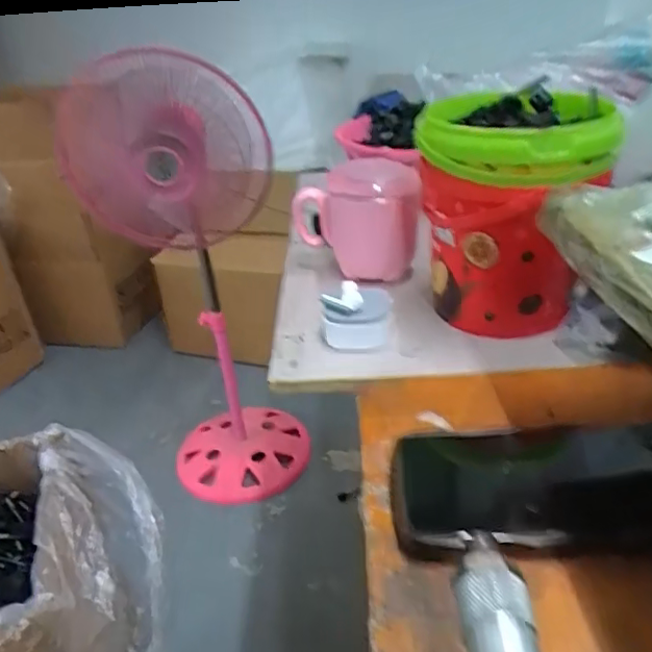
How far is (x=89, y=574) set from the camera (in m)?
0.67

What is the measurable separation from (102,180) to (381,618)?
0.96 metres

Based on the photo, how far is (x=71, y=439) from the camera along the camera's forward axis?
0.84 meters

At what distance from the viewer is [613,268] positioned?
0.834 feet

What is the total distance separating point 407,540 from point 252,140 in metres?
0.85

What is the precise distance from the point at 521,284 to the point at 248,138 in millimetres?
718

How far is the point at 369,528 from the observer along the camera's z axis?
0.31 m

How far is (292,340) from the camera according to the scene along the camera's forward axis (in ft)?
1.55

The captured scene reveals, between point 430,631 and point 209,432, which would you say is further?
point 209,432

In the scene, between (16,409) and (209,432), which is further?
(16,409)

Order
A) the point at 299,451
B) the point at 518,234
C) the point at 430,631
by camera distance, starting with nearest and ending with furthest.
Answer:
the point at 430,631 < the point at 518,234 < the point at 299,451

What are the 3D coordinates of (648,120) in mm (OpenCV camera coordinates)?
(229, -146, 427)

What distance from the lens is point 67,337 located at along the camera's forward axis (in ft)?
6.07

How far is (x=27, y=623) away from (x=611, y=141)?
24.67 inches

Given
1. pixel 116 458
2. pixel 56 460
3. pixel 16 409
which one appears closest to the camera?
pixel 56 460

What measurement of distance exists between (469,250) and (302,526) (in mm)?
921

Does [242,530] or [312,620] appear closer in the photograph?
[312,620]

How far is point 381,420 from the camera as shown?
37.6 centimetres

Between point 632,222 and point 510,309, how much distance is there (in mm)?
172

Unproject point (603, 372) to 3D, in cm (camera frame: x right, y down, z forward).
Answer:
(18.2, 3.0, 39.4)

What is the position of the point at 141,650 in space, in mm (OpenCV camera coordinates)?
(-241, 424, 783)

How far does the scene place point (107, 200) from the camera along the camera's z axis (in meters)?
1.05

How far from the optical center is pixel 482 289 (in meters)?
0.42
